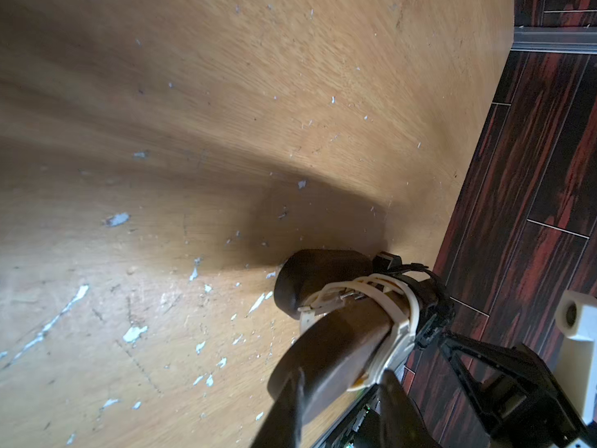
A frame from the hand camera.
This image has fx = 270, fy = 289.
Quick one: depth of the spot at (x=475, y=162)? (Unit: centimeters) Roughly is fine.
Roughly 62 cm.
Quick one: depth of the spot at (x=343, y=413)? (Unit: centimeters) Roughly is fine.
Roughly 43 cm.
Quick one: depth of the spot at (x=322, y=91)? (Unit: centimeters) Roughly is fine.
Roughly 18 cm.
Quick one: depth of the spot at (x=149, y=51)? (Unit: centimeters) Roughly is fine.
Roughly 11 cm.
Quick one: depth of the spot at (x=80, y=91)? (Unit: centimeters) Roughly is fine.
Roughly 10 cm.
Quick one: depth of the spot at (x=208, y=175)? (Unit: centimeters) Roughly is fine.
Roughly 14 cm.
